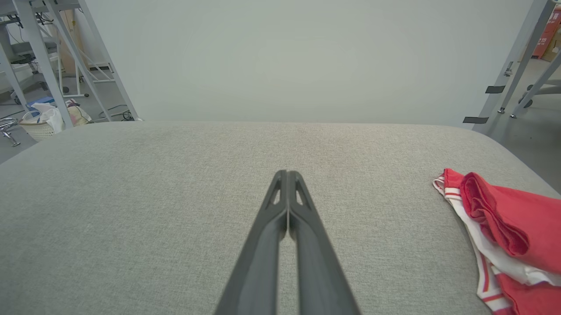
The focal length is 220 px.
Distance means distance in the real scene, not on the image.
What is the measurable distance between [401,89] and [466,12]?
214 mm

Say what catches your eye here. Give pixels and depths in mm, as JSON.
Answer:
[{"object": "garment", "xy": [503, 223], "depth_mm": 195}]

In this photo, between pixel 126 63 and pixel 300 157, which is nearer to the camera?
pixel 300 157

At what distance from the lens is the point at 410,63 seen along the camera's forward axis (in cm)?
56.2

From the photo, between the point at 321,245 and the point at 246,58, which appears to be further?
the point at 246,58

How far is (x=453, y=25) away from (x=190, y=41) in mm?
696

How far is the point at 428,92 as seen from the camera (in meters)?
0.595

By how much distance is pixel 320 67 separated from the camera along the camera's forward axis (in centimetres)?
61.0

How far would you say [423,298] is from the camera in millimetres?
192

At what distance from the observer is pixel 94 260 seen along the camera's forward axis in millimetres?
240

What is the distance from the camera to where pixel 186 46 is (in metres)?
0.644

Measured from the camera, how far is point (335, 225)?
0.255 m

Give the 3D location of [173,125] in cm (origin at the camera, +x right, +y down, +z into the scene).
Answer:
(-25.5, -7.4, 51.3)

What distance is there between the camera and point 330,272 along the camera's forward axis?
0.060 m

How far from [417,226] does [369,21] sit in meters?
0.501

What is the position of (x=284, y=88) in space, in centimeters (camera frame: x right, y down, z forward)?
(1.4, -21.0, 66.8)

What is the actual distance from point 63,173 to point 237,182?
32.8cm

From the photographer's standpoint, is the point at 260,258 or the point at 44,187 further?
the point at 44,187
